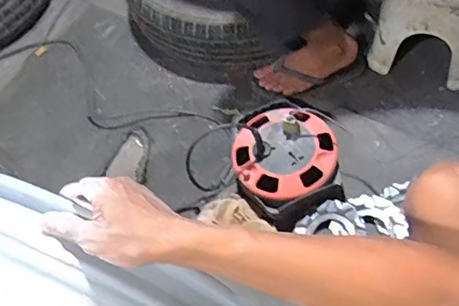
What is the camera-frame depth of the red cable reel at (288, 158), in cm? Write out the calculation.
Opposite edges: (287, 102), (287, 232)
Physical size across the line of sight: about 25.9 cm
Size in pixels = 232 - 102 = 130 px
Focal length: about 470 px
Distance = focal length * physical size / size in pixels = 470 * 25.9 / 130 = 93.6 cm
